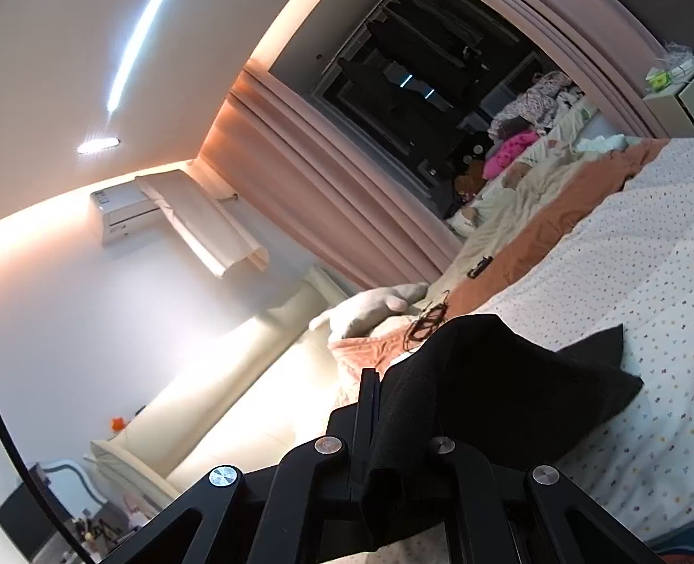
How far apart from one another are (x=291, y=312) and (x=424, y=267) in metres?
0.87

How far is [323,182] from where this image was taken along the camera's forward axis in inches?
82.17

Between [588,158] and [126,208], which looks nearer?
[588,158]

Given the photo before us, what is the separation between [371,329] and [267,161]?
1395mm

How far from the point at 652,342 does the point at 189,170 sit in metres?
2.78

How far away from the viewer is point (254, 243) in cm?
212.5

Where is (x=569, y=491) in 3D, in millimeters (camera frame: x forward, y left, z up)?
(54, -50, -49)

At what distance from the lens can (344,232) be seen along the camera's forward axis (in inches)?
86.54

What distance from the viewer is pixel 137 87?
1.37m

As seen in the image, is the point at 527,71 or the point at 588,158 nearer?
the point at 588,158

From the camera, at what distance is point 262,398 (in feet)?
5.02

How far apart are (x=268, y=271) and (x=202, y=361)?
928 mm

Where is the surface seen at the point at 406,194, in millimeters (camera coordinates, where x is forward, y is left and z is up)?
(1943, -344, 520)

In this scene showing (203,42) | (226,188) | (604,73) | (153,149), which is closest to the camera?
(604,73)

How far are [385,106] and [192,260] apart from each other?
1.60 m

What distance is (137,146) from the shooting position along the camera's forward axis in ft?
5.71

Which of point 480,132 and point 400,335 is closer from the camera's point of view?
point 400,335

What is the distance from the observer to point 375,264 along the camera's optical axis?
7.250 ft

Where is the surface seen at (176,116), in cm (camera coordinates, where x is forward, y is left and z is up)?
(181.5, 113.2, 107.0)

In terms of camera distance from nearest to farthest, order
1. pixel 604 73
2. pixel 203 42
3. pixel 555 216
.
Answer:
pixel 555 216 < pixel 604 73 < pixel 203 42

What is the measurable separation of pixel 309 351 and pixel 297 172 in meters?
1.15

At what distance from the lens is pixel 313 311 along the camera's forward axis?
2.19 metres

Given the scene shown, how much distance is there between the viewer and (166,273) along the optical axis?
6.043 ft
